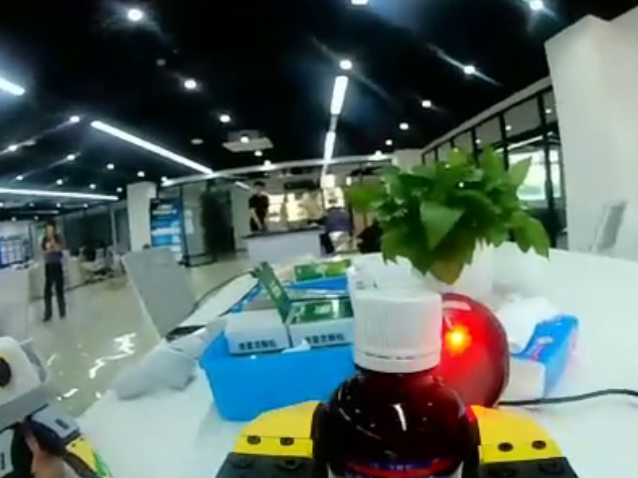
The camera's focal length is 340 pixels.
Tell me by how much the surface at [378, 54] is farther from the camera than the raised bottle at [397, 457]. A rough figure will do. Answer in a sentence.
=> It's 3.4 m deeper.
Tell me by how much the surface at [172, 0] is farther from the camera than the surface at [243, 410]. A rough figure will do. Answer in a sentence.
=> It's 2.0 m deeper.
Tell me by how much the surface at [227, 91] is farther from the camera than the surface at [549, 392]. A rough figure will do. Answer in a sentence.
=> It's 4.1 m deeper.
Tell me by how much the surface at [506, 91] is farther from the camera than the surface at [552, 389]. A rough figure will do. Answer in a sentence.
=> It's 3.7 m deeper.
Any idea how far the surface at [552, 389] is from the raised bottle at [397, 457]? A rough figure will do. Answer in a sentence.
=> They're about 0.3 m apart.
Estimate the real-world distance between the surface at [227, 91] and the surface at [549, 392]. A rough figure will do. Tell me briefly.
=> About 4.9 m, straight-line.
